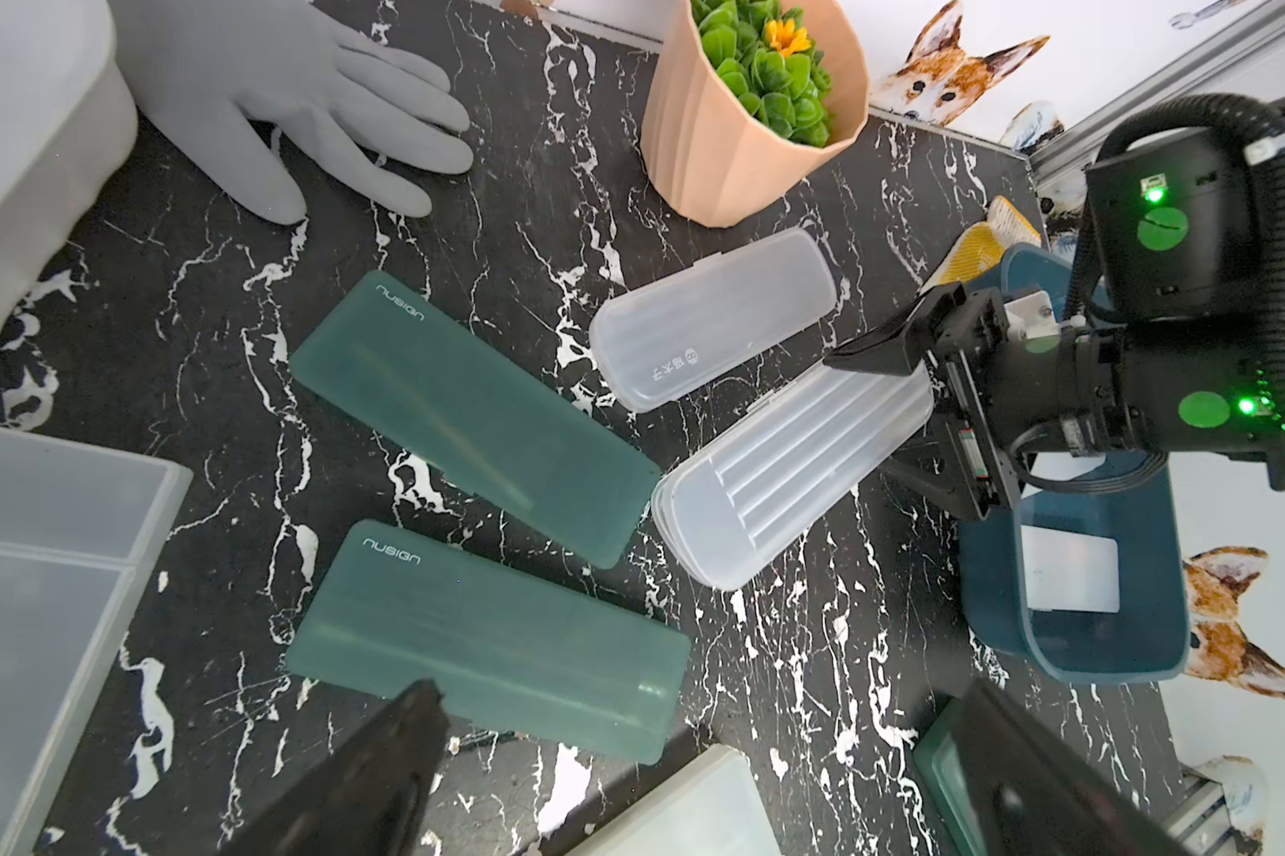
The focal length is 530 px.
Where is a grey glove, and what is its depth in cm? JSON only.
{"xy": [230, 56], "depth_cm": 27.2}
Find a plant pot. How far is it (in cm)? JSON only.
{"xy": [720, 165], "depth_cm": 33.9}
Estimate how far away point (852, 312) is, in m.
0.478
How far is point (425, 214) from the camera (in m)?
0.315
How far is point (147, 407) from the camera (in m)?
0.251
